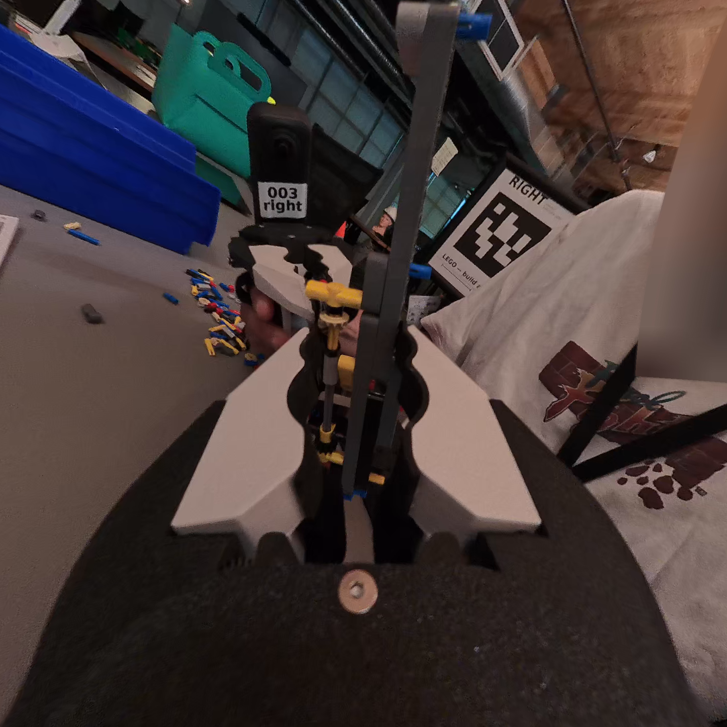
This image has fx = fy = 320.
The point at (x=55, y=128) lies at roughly 0.301 meters from the camera.
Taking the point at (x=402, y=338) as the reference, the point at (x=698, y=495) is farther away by 0.113 meters.
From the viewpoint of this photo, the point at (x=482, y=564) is 0.063 meters away.
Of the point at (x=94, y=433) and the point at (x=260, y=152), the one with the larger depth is the point at (x=260, y=152).
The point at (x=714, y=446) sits 0.240 meters from the camera.
